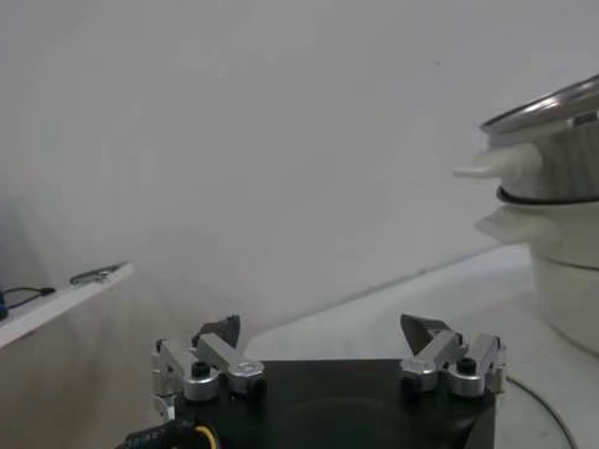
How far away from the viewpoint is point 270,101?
666 mm

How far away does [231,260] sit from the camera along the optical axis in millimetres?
715

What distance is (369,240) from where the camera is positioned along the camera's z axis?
2.281 ft

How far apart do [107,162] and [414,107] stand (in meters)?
0.531

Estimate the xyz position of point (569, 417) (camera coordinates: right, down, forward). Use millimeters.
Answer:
(201, 144, 294)

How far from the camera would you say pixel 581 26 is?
615mm

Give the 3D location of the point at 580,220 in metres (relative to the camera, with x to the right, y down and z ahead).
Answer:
(0.210, -0.003, 0.297)

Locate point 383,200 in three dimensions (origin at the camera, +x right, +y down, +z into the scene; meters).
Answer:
(0.143, -0.040, 0.682)

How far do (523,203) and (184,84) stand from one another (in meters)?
0.550

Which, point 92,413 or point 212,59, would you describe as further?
point 92,413

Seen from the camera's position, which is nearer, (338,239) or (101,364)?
(338,239)

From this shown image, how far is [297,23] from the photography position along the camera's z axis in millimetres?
644

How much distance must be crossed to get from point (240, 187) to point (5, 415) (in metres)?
0.660

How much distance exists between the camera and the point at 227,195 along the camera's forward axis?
0.697 meters

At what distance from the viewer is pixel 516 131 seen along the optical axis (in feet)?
1.052

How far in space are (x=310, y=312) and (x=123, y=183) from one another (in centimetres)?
40.3

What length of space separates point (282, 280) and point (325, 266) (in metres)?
0.080

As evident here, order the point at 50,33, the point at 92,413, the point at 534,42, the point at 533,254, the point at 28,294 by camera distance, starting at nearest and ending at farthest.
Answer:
the point at 533,254 < the point at 534,42 < the point at 50,33 < the point at 28,294 < the point at 92,413

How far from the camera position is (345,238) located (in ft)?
2.287

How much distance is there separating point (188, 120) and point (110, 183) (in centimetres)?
18.1

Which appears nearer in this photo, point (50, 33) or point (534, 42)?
point (534, 42)

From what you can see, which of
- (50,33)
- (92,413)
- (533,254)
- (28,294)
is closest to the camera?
(533,254)

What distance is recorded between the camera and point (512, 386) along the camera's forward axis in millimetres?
345
